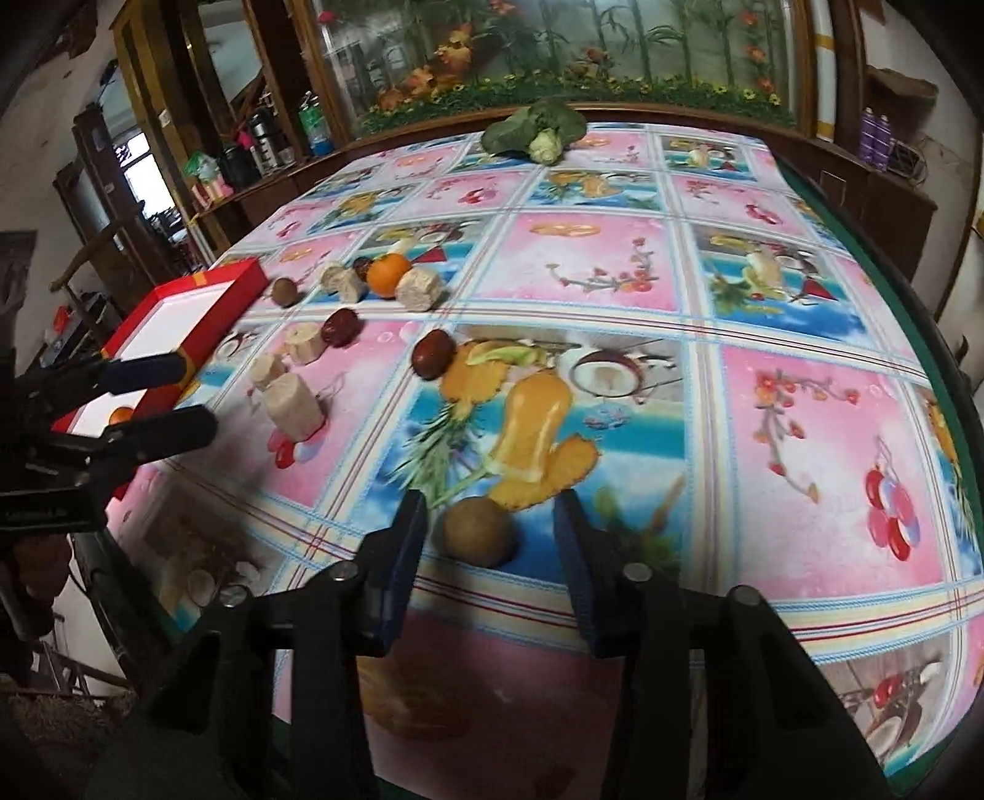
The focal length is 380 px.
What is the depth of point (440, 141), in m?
0.54
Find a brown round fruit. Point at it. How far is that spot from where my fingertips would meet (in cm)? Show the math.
Where the fingertips would meet: at (490, 510), depth ≈ 12.9 cm
Brown round fruit: at (432, 357), depth ≈ 17.9 cm
Forward = object depth - fingertip depth = 17.9 - 12.9 = 5.0 cm
Right of the fingertips ≈ -2.8 cm
Down from the fingertips ≈ -6.0 cm
Distance = √(forward² + right² + down²) = √(5.0² + (-2.8)² + (-6.0)²) = 8.3 cm
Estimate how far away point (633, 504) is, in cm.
12.6
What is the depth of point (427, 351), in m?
0.18
